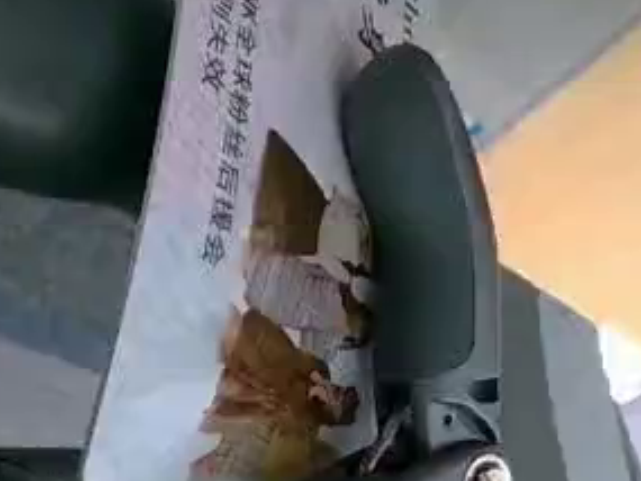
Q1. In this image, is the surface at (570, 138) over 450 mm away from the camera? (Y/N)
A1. N

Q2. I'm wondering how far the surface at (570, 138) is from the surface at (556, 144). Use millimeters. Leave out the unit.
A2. 4

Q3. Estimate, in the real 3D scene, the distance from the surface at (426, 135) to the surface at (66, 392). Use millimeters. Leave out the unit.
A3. 1717

